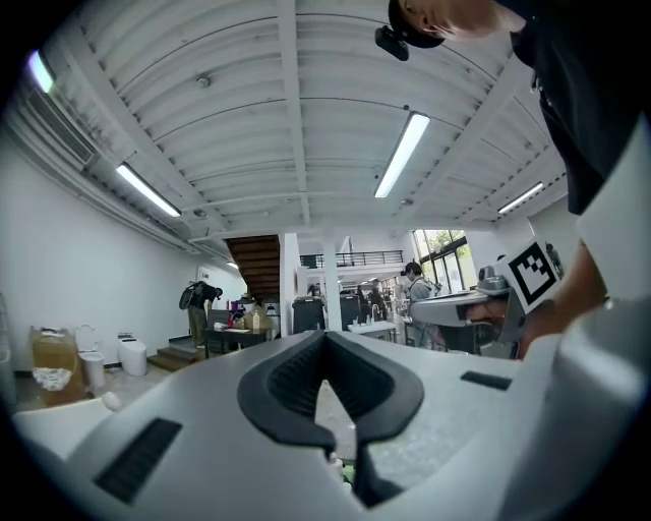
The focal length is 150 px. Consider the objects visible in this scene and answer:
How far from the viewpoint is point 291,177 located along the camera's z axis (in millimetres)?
1924

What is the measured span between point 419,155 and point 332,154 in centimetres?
114.1

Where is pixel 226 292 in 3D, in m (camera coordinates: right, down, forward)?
(-3.467, 1.255, 4.834)

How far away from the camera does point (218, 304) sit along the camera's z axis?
14.088 feet

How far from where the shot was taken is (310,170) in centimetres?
183.4

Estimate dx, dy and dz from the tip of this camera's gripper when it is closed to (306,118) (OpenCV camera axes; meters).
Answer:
(-0.172, -1.379, 1.047)

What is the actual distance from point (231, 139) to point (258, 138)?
30.1 cm

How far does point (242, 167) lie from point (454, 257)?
7215 mm

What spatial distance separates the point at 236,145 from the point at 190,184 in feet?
3.34

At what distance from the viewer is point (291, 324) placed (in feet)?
9.35

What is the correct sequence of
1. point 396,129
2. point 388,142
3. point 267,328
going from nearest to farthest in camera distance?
1. point 396,129
2. point 388,142
3. point 267,328

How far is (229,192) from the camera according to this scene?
2.02m

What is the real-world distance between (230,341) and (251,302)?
1589mm

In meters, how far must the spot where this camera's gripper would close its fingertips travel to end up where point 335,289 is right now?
2.53

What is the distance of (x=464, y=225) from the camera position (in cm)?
317.0

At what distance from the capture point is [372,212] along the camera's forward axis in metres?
2.93

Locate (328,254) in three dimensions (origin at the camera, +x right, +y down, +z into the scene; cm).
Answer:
(7.4, -4.5, 276.9)

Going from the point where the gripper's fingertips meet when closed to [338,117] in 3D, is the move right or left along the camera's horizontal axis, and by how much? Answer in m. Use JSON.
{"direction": "right", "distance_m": 0.130}

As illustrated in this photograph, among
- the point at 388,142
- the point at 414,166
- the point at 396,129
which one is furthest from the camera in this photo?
the point at 414,166

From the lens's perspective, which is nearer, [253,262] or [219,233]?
[219,233]

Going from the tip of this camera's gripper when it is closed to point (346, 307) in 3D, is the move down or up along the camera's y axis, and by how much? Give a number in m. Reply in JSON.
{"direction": "down", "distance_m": 0.885}

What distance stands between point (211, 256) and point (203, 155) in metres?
3.76

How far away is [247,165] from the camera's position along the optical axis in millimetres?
1611

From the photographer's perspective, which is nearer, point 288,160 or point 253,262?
point 288,160

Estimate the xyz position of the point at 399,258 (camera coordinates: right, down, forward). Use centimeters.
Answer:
(298.4, 6.5, 570.1)

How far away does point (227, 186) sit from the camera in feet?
6.20

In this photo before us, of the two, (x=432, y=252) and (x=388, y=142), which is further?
(x=432, y=252)
